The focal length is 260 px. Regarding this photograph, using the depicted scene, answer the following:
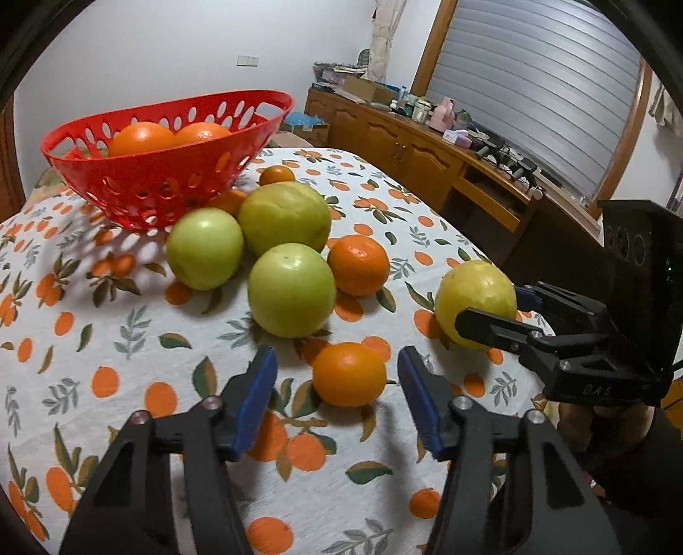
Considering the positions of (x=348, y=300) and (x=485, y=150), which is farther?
(x=485, y=150)

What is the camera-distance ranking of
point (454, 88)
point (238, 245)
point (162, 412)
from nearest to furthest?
point (162, 412) → point (238, 245) → point (454, 88)

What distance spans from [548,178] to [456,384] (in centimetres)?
154.7

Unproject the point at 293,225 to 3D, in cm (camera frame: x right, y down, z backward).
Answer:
(-2.7, -3.5, -15.3)

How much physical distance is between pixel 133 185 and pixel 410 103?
6.248 ft

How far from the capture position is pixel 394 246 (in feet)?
0.82

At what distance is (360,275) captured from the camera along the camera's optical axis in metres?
0.17

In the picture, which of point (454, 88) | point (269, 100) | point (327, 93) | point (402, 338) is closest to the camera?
point (402, 338)

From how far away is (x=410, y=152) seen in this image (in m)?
1.29

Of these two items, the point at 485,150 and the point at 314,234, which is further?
the point at 485,150

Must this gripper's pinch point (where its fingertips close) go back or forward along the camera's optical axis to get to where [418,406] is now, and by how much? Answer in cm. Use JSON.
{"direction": "back", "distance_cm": 4.5}

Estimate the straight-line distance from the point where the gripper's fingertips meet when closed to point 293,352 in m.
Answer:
0.03

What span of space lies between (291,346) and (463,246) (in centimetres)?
23.9

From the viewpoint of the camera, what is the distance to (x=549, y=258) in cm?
59.1

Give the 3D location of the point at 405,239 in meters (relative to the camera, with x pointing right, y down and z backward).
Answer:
(0.069, -0.046, -0.265)

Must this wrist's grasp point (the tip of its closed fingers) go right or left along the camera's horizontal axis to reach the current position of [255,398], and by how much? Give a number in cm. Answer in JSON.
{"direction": "left", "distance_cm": 3.0}

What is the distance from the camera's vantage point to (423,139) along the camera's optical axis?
119.4 cm

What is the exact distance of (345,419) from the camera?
0.416 feet

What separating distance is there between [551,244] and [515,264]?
0.16 meters

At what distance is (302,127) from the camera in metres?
1.61

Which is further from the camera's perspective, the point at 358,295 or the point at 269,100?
the point at 269,100

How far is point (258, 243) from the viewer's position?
0.521 ft

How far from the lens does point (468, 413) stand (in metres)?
0.07

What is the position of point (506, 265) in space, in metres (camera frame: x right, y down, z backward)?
(0.553, -0.062, -0.744)

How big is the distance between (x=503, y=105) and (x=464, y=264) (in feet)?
5.59

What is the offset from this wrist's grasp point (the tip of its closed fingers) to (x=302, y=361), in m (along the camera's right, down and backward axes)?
(-0.021, 0.010, -0.014)

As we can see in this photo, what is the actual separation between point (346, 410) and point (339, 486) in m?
0.04
